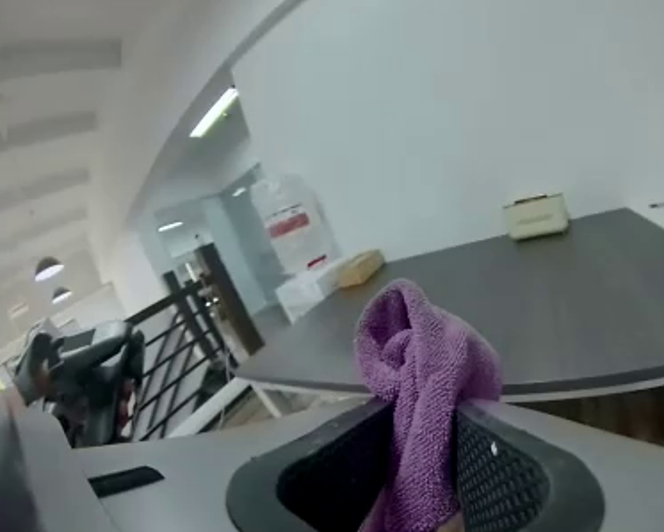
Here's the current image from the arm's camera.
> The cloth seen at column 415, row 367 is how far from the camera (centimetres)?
About 9.8 cm.
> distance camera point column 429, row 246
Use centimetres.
About 109.5 cm.
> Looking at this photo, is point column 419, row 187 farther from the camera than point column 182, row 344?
Nope.
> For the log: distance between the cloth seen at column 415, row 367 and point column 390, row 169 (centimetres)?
About 109.2 cm.
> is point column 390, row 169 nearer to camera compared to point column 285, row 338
Nope.
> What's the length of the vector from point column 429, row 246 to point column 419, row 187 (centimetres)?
About 25.9 cm.
